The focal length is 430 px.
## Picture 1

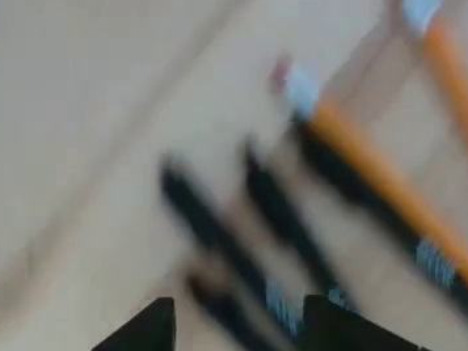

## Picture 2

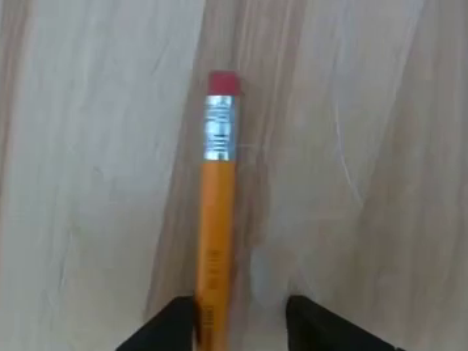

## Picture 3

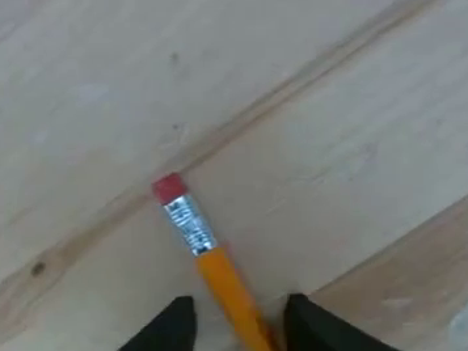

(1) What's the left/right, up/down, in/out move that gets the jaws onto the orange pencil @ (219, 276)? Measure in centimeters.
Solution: left 0.5 / up 1.8 / back 1.7
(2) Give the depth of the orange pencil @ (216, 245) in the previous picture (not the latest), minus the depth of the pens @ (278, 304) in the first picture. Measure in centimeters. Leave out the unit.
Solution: -6.2
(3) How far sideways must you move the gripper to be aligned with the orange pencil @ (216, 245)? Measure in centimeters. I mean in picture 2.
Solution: left 0.5
